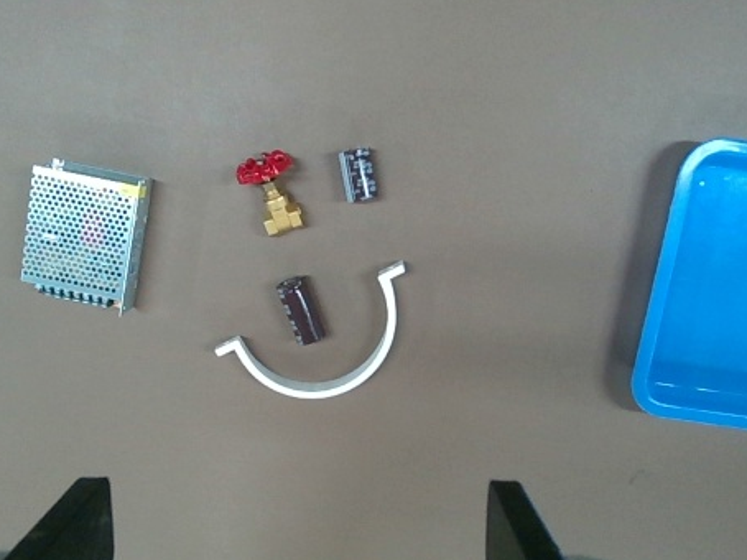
quick check: the dark cylindrical capacitor near (x=295, y=292) left or right of the tool tip
Tell me briefly.
Left, no doubt.

What is the projected distance from the fingertips to the dark cylindrical capacitor near (x=295, y=292) along the approach direction? Tell me briefly.
The dark cylindrical capacitor near (x=295, y=292): 0.441 metres.

